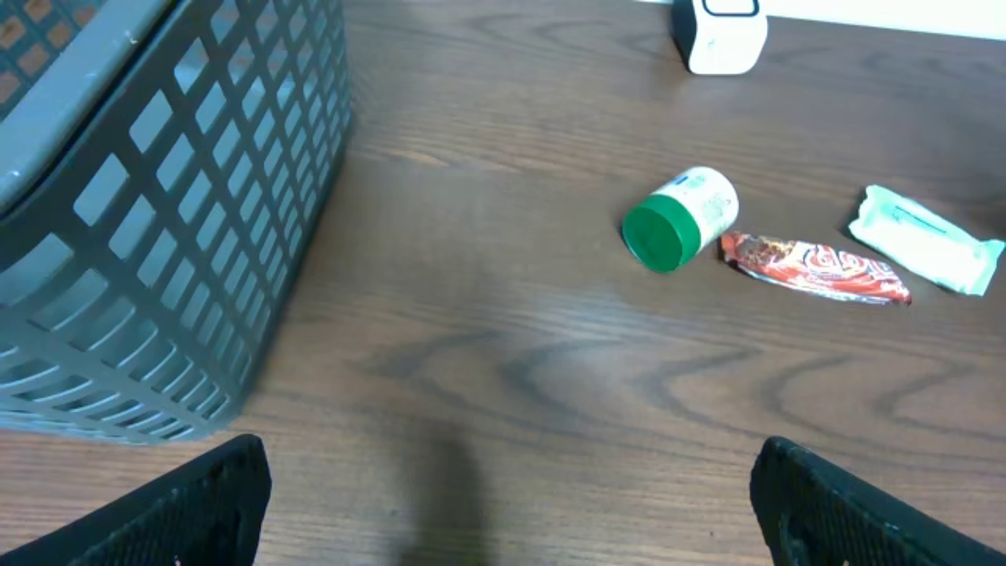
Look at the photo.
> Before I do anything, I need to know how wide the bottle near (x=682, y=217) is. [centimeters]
I'd estimate 6.2 cm.
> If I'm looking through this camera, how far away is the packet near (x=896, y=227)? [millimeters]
About 489 mm from the camera.
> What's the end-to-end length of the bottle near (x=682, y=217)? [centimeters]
around 10.1 cm
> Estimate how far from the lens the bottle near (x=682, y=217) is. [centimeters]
Roughly 41.8 cm from the viewpoint.
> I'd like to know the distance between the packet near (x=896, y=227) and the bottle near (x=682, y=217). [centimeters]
Approximately 24.4 cm.
